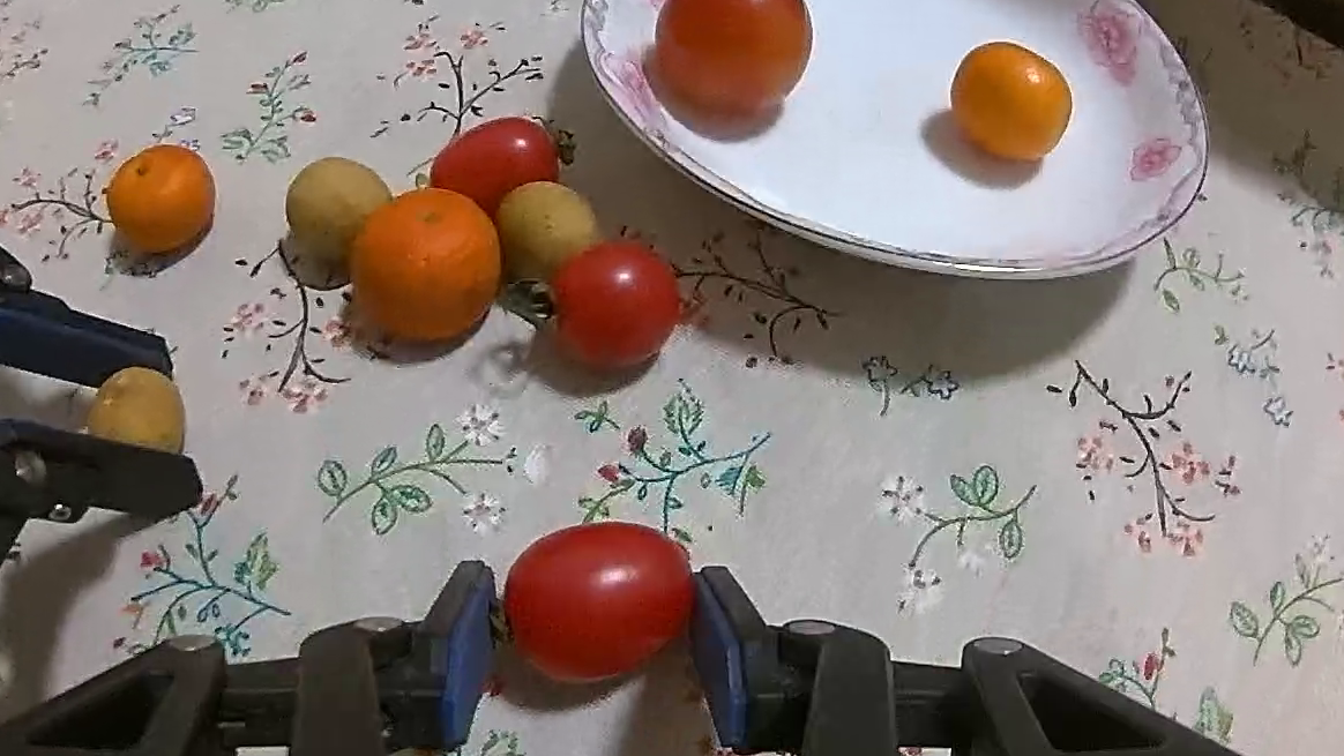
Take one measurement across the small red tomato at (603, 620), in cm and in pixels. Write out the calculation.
Physical size ~ 2.6 cm
Endpoints: (588, 524), (612, 678)
Apparent size = sqrt((612 - 588)**2 + (678 - 524)**2) = 156 px
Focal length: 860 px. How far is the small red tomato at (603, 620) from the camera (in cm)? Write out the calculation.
Distance from the camera = focal length * physical size / apparent size = 860 * 2.6 / 156 = 14.3 cm
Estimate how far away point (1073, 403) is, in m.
0.185
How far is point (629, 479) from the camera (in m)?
0.185
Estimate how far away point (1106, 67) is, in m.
0.224
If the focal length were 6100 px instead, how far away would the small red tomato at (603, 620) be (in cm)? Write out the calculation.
Distance from the camera = focal length * physical size / apparent size = 6100 * 2.6 / 156 = 101.7 cm
